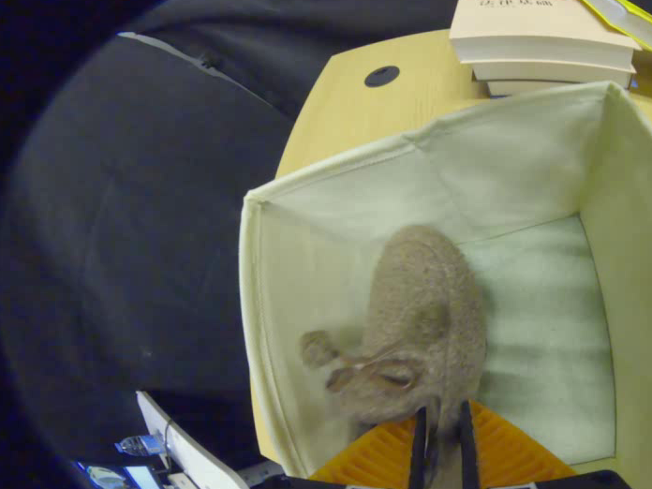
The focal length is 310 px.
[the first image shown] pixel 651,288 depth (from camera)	86 mm
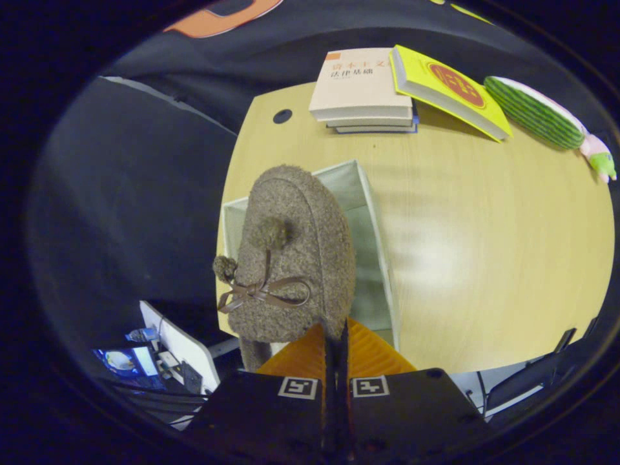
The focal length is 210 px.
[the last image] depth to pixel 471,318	266 mm
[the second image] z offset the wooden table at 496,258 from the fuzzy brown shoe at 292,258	129 mm
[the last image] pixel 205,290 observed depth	970 mm
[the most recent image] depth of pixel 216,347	848 mm
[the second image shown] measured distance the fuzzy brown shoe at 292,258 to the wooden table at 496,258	361 mm
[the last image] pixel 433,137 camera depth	333 mm
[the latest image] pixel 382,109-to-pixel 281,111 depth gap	219 mm
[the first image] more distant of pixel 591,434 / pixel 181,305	pixel 181,305
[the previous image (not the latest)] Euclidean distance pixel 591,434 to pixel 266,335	265 mm
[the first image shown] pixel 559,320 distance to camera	181 mm
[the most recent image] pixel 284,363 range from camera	87 mm
